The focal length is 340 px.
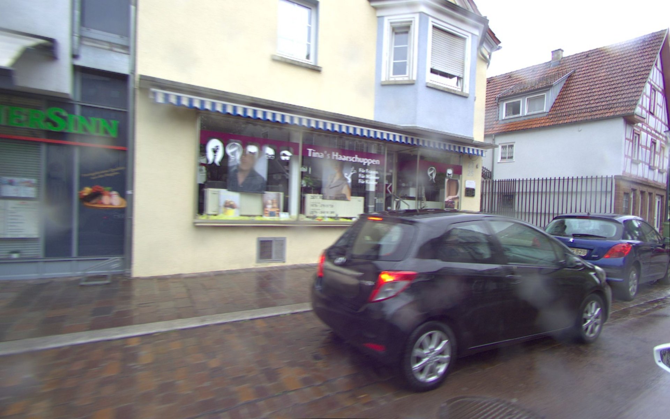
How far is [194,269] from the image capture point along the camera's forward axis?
6765 millimetres

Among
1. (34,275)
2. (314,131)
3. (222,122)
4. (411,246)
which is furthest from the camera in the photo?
(314,131)

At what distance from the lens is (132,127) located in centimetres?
613

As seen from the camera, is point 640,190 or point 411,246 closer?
point 411,246

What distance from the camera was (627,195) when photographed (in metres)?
17.9

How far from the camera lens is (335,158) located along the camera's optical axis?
27.4ft

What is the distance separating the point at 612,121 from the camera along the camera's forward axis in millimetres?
16497

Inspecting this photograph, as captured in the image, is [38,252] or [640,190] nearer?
[38,252]

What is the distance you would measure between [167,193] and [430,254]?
5361mm

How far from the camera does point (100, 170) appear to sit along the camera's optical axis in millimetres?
6250

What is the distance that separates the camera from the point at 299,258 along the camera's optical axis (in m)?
7.90

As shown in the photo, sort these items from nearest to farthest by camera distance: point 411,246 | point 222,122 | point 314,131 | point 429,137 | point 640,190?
1. point 411,246
2. point 222,122
3. point 314,131
4. point 429,137
5. point 640,190

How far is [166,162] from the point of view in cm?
644

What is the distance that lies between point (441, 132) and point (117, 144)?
7409 millimetres

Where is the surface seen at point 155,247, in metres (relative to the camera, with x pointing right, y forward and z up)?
(-3.38, 6.39, -0.63)

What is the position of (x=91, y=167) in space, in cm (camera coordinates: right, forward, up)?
(-443, 618, 78)

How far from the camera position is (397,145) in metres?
9.61

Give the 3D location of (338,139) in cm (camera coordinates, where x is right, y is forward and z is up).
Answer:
(3, 901, 183)

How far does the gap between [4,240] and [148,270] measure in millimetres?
2249

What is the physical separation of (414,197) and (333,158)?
267cm

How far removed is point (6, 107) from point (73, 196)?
1.59m

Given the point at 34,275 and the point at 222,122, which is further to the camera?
the point at 222,122

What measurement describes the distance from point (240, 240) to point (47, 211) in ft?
10.7
